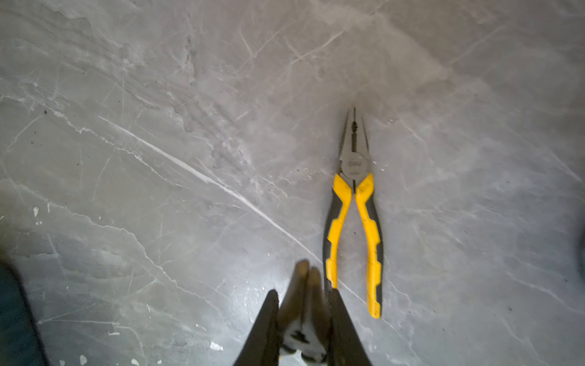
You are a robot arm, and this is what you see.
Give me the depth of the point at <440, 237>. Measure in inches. The depth is 7.4 in.
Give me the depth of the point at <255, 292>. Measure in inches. The depth is 8.4 in.
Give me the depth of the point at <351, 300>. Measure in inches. The depth is 8.0 in.
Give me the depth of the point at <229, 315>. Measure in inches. The depth is 8.6 in.
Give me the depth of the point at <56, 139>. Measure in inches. The depth is 8.4 in.
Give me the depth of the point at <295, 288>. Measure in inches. The depth is 3.3 in.
